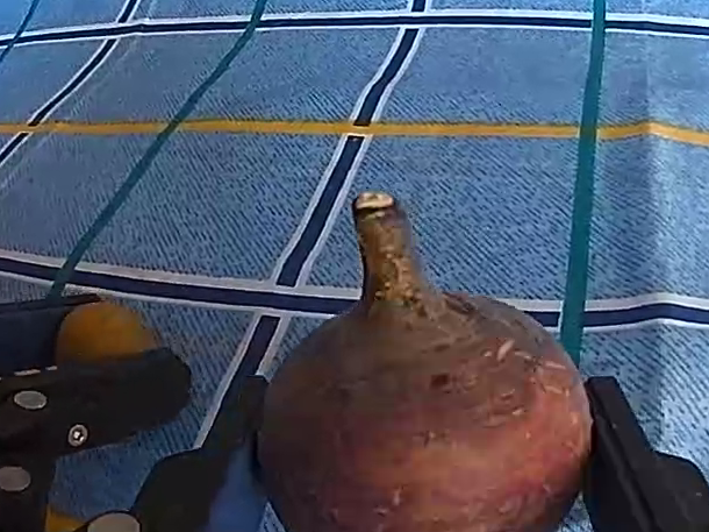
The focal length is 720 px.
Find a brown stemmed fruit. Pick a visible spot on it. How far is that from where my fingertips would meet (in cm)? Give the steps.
Where the fingertips would meet: pixel (428, 405), depth ≈ 12.9 cm
Brown stemmed fruit: pixel (425, 455), depth ≈ 8.4 cm
Forward = object depth − fingertip depth = 8.4 − 12.9 = -4.5 cm
Right of the fingertips ≈ -0.1 cm
Down from the fingertips ≈ -0.6 cm
Total distance = √(forward² + right² + down²) = √((-4.5)² + (-0.1)² + (-0.6)²) = 4.5 cm
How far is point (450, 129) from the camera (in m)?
0.240
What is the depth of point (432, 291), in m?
0.100
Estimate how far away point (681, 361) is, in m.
0.156
